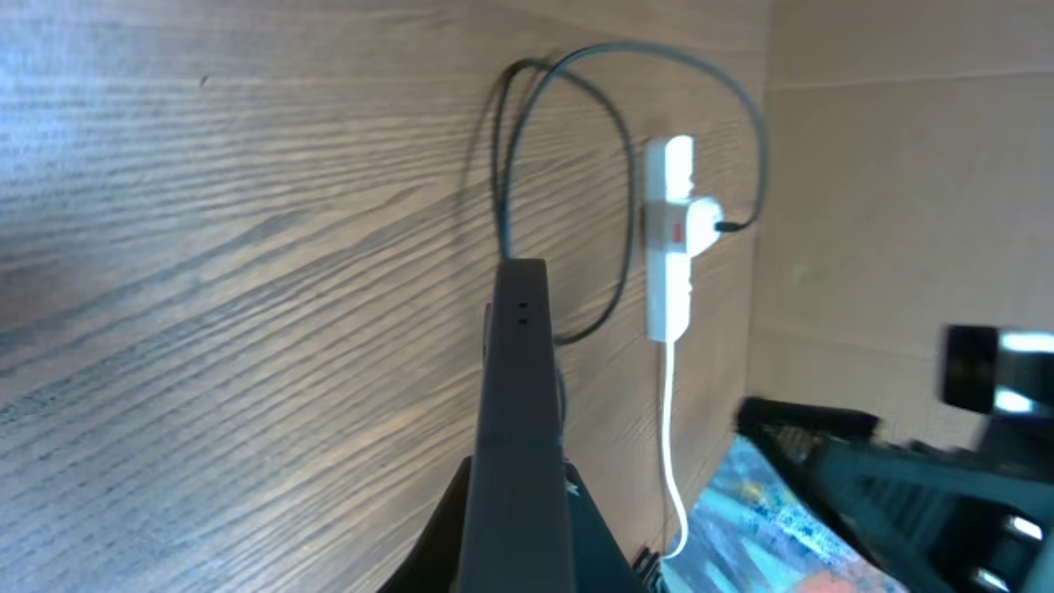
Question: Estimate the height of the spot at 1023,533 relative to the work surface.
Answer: Around 268 mm.

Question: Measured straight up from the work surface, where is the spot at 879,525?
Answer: Around 228 mm.

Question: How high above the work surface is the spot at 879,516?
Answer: Around 227 mm.

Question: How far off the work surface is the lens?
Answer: Around 227 mm.

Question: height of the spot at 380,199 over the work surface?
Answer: Around 0 mm.

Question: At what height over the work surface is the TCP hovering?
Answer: Around 175 mm.

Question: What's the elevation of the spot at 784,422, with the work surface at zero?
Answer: Around 178 mm.

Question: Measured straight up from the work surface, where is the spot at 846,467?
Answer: Around 215 mm.

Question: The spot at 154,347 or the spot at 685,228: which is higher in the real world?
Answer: The spot at 685,228.

